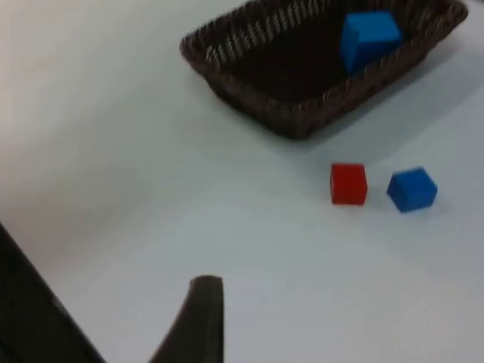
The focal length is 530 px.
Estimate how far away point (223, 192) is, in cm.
51.5
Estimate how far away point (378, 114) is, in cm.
58.2
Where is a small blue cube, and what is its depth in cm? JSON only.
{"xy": [372, 34], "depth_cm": 57.4}
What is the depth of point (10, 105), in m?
0.62
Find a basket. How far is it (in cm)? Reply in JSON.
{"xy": [267, 56], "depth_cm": 64.8}
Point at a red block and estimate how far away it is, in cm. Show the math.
Pixel: (348, 183)
Edge pixels: (349, 164), (349, 204)
Size in the image = 204 − 164 = 40 px
Actual size ≈ 3.7 cm
Distance = focal length × actual size ÷ size in the image = 530 × 3.7 ÷ 40 = 49.0 cm
